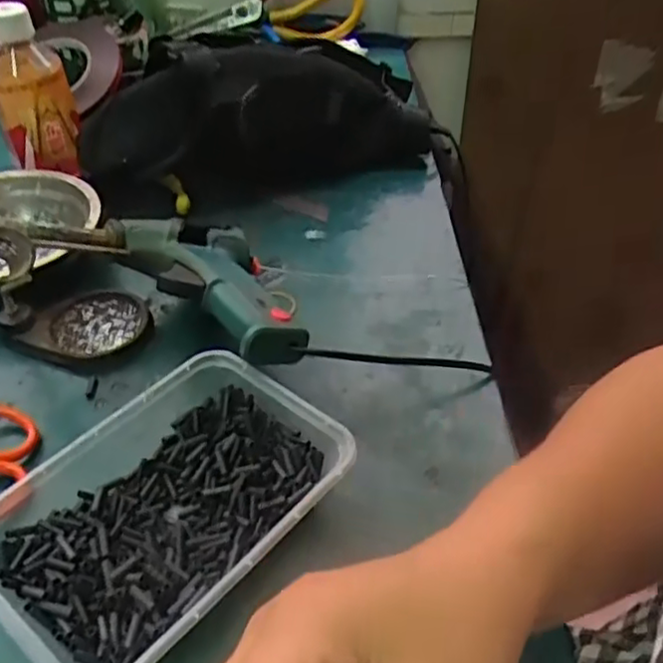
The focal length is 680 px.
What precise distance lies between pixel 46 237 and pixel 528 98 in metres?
0.60

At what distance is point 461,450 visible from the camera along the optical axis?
0.38 meters

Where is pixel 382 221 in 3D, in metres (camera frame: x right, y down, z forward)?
(0.040, -0.085, 0.527)

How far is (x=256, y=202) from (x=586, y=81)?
489 mm

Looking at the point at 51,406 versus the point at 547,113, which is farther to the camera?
the point at 547,113

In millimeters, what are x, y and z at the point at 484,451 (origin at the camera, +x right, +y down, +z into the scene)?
(84, 66, 374)

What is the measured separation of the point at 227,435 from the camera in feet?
1.20

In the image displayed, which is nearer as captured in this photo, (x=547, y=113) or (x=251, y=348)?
(x=251, y=348)

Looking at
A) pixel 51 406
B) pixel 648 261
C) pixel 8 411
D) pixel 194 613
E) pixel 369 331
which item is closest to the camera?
pixel 194 613

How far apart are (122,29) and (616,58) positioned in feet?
1.61

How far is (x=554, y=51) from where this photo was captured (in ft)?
2.27

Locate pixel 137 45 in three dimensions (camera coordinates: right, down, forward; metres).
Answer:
(-0.190, -0.282, 0.671)

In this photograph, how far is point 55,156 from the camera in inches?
21.96

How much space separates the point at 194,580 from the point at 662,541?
0.20 metres

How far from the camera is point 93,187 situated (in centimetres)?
49.2

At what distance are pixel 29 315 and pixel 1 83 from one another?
0.20 meters

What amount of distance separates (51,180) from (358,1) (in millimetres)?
330

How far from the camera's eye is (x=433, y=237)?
51.3cm

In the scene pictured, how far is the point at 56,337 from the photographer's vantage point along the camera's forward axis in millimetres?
437

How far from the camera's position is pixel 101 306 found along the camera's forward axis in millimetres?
457

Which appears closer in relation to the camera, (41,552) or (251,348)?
(41,552)

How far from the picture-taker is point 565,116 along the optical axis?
0.88 meters

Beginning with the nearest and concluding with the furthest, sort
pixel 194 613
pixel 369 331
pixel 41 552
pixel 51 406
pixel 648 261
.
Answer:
1. pixel 194 613
2. pixel 41 552
3. pixel 369 331
4. pixel 51 406
5. pixel 648 261
